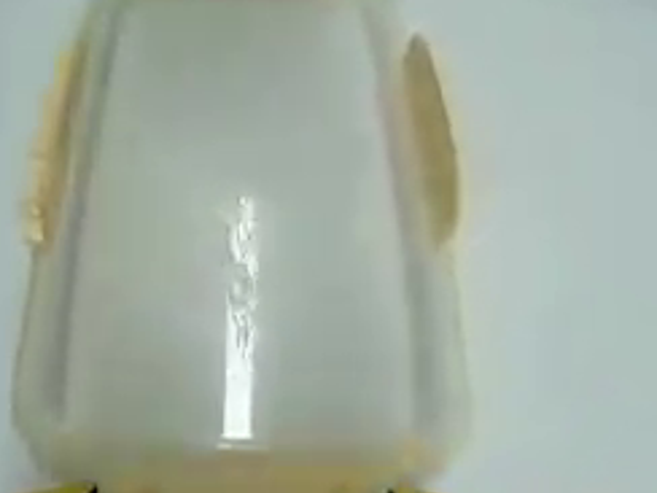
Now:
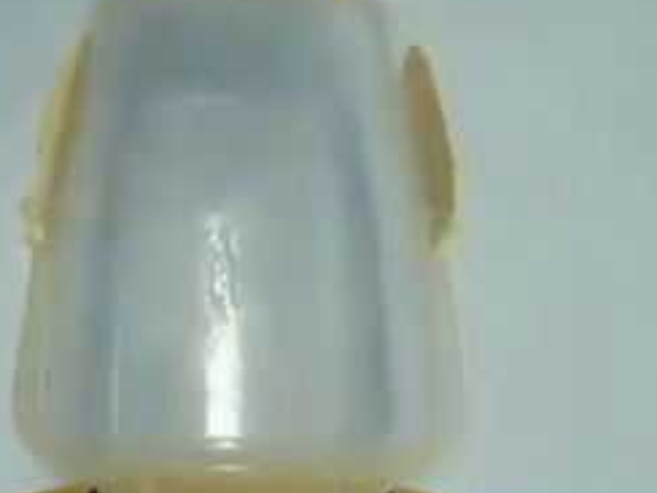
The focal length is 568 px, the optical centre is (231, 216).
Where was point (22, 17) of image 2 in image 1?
out of view
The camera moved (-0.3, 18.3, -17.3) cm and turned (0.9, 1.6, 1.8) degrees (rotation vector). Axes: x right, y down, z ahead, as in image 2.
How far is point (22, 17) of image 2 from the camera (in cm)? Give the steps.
Same point in image 1: out of view, so can't triangulate
Depth ≈ 29.4 cm
